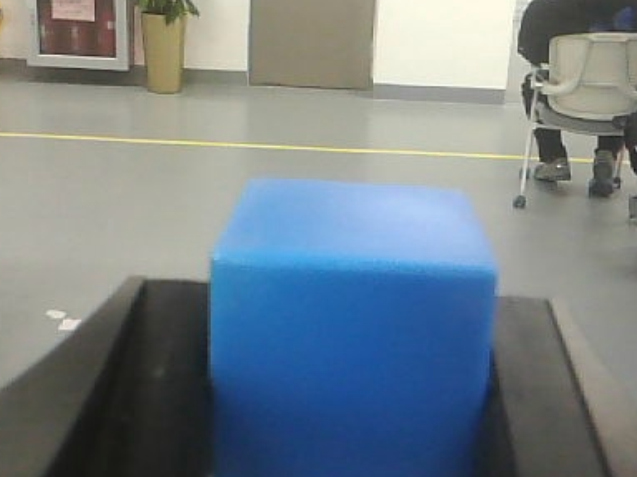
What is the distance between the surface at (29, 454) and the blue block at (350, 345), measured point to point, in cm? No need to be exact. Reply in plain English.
Straight-line distance, the surface at (29, 454) to the blue block at (350, 345): 3 cm.
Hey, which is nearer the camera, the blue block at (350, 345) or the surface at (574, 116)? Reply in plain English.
Out of the blue block at (350, 345) and the surface at (574, 116), closest to the camera is the blue block at (350, 345).
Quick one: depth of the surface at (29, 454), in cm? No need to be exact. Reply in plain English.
The estimated depth of the surface at (29, 454) from the camera is 8 cm.
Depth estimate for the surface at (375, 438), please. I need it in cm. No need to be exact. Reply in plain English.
From the lens, the surface at (375, 438) is about 10 cm away.
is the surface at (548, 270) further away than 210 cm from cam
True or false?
true
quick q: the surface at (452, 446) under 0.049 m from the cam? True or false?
false
